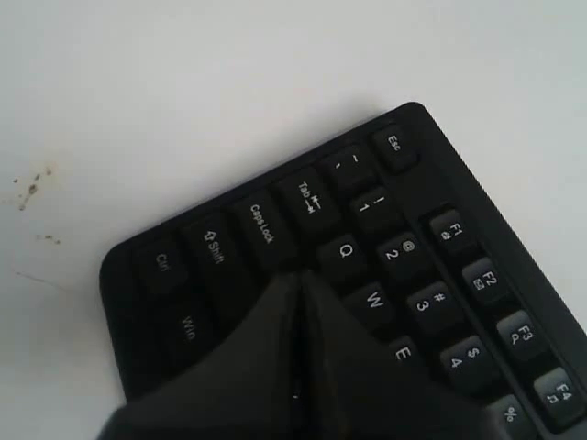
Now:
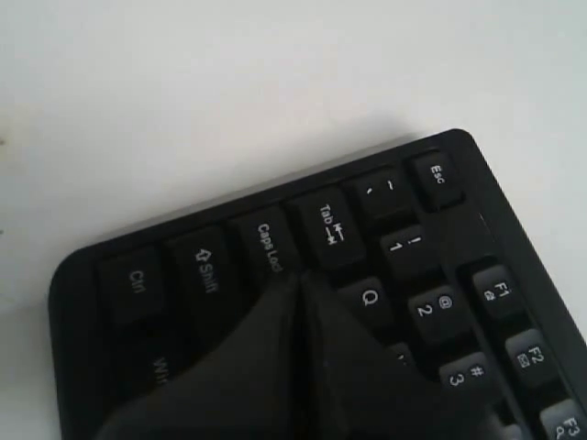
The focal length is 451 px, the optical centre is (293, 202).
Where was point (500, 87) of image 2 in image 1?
[454, 59]
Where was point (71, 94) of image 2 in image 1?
[97, 127]
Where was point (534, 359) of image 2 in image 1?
[488, 282]
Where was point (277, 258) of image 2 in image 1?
[268, 230]
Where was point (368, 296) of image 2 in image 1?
[344, 249]
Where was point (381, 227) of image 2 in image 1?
[350, 193]
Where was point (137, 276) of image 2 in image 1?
[161, 258]
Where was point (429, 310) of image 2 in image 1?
[395, 254]
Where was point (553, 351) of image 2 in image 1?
[506, 274]
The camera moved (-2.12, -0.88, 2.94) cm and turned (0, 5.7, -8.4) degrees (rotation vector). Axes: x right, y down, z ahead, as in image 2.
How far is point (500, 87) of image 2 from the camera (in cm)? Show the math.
In image 1: (454, 59)
Lens distortion: small
Corrected for the turn = (454, 59) rotated by (0, -5.7, 8.4) degrees = (423, 85)
Parallax in x = 423 - 500 = -77 px
Pixels from centre = 423 - 293 = 130 px
Depth = (focal length * move right - pixels from centre * move ahead) / parallax = (451 * (-2.12) - 130 * 2.94) / (-77) = (-956.12 - 382.2) / (-77) = -1338.32 / (-77) = 17.4 cm
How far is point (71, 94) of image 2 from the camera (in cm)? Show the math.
In image 1: (97, 127)
Lens distortion: small
Corrected for the turn = (97, 127) rotated by (0, -5.7, 8.4) degrees = (55, 91)
Parallax in x = 55 - 71 = -16 px
Pixels from centre = 55 - 293 = -238 px
Depth = (focal length * move right - pixels from centre * move ahead) / parallax = (451 * (-2.12) - (-238) * 2.94) / (-16) = (-956.12 - (-699.72)) / (-16) = -256.4 / (-16) = 16.0 cm
